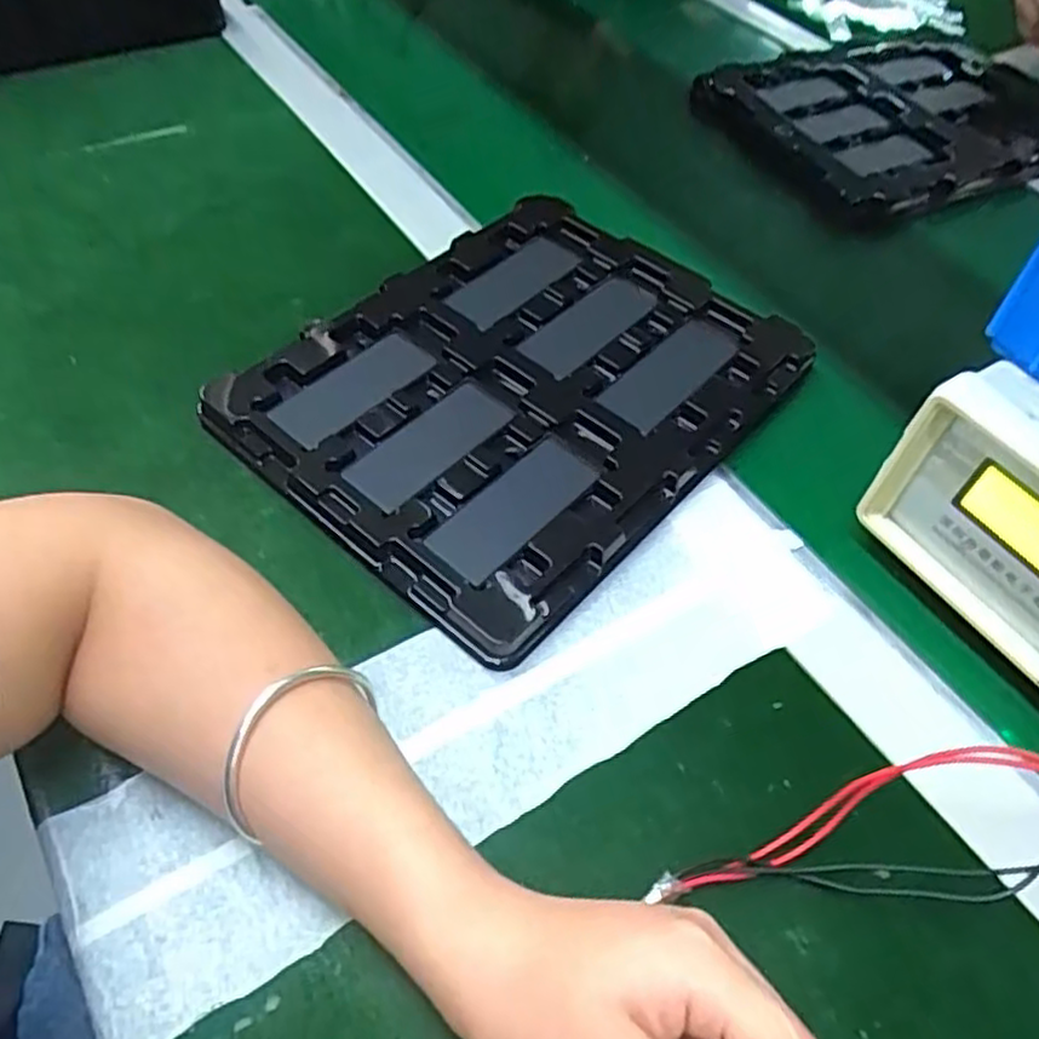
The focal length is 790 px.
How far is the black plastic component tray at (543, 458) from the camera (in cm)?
44.7
